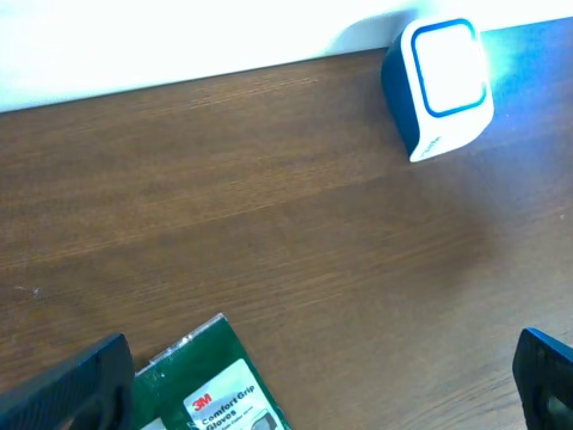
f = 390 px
Tell me the gap between the fingertips and the packet at <198, 389>. In centimeters, please. Just the number. 29.1
